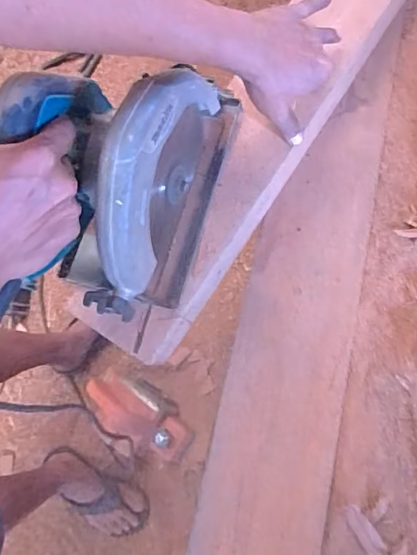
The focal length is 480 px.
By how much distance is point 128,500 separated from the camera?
1.18 meters

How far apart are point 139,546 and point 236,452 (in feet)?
2.58

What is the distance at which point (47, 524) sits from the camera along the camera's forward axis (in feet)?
4.03

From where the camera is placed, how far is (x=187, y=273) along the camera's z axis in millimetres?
482

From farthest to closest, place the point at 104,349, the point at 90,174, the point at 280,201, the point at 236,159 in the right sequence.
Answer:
the point at 104,349 → the point at 280,201 → the point at 236,159 → the point at 90,174

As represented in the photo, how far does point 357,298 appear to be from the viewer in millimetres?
515

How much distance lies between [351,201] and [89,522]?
1009 mm

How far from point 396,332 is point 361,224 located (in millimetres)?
126

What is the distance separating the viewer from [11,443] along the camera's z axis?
4.368ft

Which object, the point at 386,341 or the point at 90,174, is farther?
the point at 386,341

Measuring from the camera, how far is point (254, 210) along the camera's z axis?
0.50 meters

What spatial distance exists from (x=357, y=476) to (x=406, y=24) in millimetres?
557

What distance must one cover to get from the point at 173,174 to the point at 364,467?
34.4cm

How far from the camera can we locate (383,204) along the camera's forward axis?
533 mm

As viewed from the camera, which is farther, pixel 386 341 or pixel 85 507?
pixel 85 507

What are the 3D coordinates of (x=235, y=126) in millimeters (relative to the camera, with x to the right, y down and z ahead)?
(30, -166, 505)

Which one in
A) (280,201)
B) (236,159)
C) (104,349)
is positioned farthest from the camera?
(104,349)

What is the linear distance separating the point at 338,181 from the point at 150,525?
3.098 ft

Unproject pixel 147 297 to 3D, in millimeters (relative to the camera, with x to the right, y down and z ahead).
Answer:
(-58, 16, 479)

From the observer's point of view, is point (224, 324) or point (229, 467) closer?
point (229, 467)

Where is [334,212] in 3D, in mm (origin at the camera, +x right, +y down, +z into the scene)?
(149, -78, 542)

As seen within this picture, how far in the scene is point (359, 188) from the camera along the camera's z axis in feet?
1.77

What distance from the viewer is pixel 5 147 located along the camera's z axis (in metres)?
0.33
